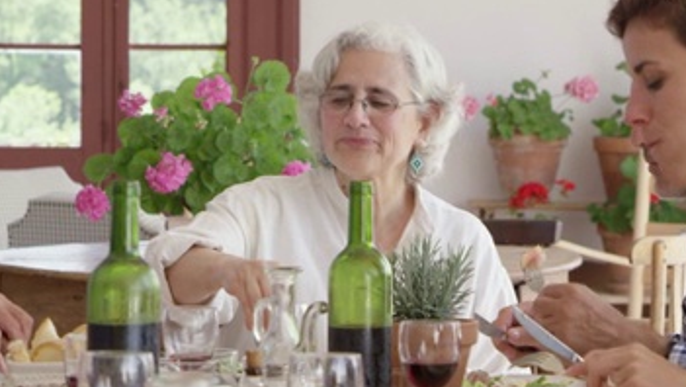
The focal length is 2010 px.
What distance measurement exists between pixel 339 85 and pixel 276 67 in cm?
106

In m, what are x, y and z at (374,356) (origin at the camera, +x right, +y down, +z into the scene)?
(0.04, 0.22, 2.66)

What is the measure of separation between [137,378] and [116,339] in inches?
25.2

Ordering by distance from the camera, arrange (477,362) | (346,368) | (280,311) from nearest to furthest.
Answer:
(346,368), (280,311), (477,362)

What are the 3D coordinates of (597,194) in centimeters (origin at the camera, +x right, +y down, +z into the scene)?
(108, 0, 860)

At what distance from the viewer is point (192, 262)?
3.62 meters

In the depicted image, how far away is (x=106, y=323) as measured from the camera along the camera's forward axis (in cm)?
267

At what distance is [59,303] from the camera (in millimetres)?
5073

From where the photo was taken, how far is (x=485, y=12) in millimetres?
8519

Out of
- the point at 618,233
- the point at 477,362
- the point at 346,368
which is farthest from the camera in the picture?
the point at 618,233

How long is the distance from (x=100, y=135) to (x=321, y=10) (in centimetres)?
110

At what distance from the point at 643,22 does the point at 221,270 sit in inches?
35.3

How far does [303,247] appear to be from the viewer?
3932 mm

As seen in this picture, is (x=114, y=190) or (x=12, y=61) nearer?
(x=114, y=190)

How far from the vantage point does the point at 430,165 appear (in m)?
4.08

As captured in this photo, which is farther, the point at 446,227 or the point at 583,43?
the point at 583,43

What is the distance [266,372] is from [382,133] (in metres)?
1.29

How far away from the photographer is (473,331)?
2858 mm

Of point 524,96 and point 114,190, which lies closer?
point 114,190

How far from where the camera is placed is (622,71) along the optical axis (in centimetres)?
841

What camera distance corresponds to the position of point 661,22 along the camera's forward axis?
304cm

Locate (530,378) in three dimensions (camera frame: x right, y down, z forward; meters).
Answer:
(0.31, 0.31, 3.33)

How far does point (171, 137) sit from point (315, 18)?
3796mm
